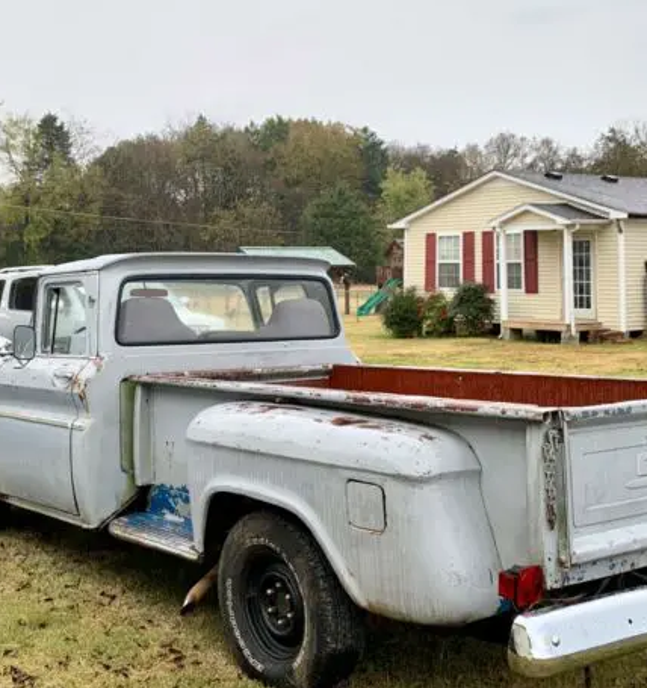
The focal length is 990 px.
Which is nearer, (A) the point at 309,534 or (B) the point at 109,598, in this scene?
(A) the point at 309,534

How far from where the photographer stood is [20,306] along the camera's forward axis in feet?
50.5

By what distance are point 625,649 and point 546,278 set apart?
21161 mm

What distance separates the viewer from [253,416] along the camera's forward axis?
4.08m

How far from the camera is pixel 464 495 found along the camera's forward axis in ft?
10.8

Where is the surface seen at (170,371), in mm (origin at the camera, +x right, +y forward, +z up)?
(-831, 5420, -149)

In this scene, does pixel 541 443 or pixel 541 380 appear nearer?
pixel 541 443

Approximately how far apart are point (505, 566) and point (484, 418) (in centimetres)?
50

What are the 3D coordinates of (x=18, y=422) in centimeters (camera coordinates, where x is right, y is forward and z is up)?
(-174, 573, -45)

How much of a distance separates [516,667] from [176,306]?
10.6 feet

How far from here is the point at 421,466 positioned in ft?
10.7

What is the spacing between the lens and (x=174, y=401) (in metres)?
4.78

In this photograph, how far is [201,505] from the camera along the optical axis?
427 centimetres

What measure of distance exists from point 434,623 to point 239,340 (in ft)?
9.59

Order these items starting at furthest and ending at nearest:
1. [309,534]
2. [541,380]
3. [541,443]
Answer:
[541,380], [309,534], [541,443]

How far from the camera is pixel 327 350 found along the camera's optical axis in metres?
6.17

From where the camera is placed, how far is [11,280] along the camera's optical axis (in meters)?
15.6

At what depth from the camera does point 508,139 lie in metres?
70.9

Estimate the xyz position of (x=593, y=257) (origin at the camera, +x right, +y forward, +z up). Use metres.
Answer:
(6.29, 22.96, 2.01)

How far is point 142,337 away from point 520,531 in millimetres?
2782

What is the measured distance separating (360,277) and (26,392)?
6155 centimetres

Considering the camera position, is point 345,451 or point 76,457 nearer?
point 345,451

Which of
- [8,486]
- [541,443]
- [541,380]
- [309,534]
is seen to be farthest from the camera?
[8,486]
